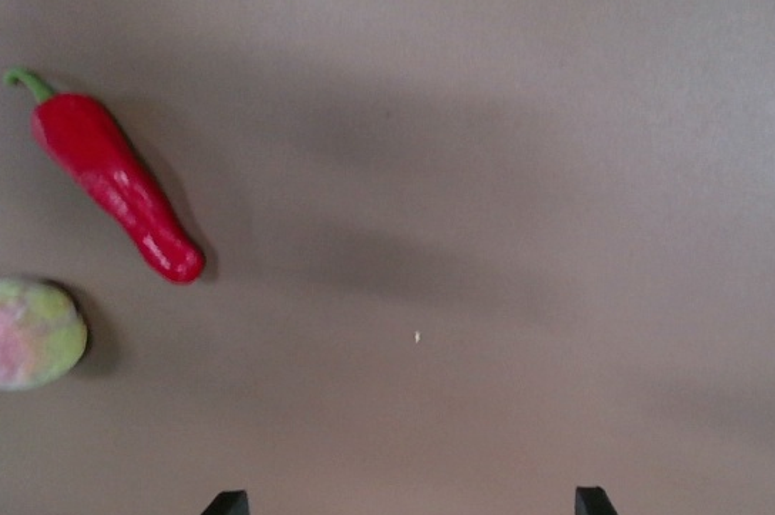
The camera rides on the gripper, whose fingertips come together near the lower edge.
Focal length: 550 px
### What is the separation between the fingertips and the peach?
34.1 cm.

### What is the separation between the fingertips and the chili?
29.1 cm.

